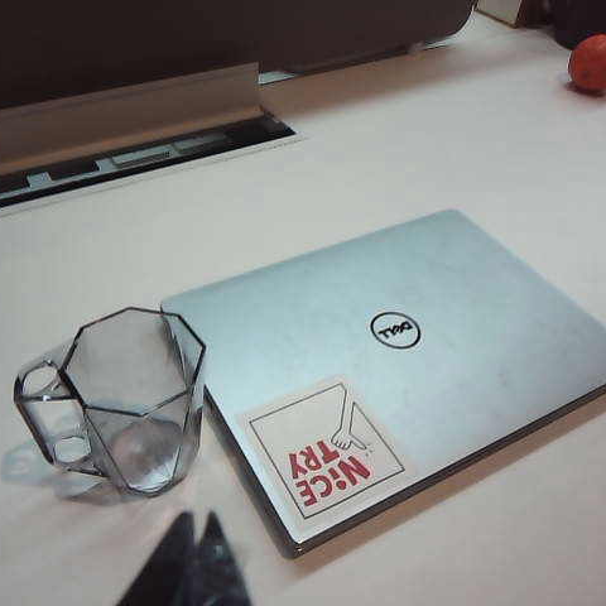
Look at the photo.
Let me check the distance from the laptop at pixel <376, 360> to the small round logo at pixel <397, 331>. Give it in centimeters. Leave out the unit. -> 3.8
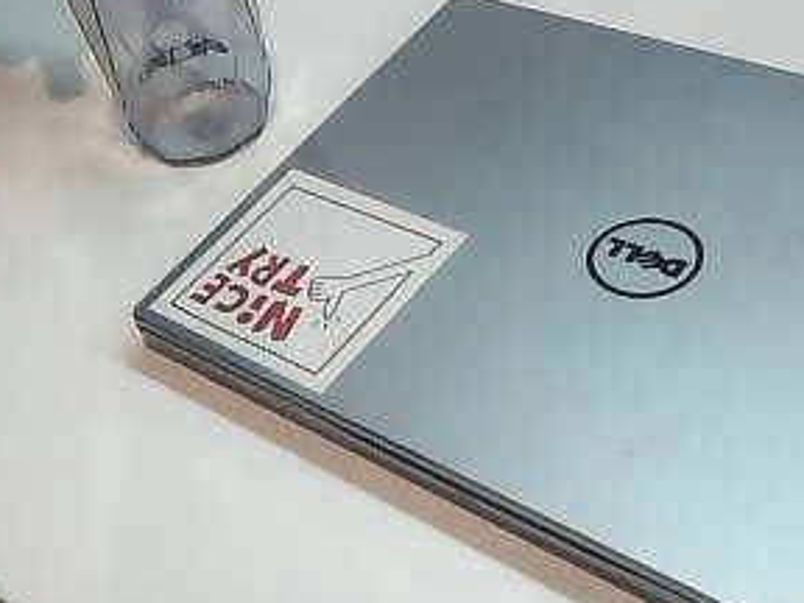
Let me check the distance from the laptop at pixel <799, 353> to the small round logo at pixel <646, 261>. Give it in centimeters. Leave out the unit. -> 6.6
